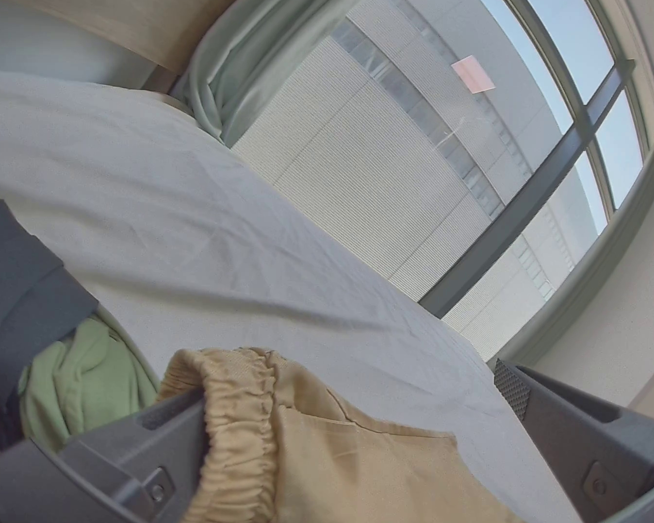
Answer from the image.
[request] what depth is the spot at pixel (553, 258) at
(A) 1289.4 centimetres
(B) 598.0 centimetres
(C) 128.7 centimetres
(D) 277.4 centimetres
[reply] (C)
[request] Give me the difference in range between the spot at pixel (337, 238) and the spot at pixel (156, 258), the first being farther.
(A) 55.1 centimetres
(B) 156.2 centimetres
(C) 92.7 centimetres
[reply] (C)
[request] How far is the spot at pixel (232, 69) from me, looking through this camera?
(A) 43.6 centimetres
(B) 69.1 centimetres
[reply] (B)
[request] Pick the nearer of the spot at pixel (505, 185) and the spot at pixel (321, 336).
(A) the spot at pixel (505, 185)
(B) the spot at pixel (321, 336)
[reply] (B)
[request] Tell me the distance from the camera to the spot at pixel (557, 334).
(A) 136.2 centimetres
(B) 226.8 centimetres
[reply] (A)
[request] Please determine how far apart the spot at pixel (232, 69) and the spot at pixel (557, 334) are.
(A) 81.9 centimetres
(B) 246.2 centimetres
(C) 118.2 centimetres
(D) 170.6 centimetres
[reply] (B)
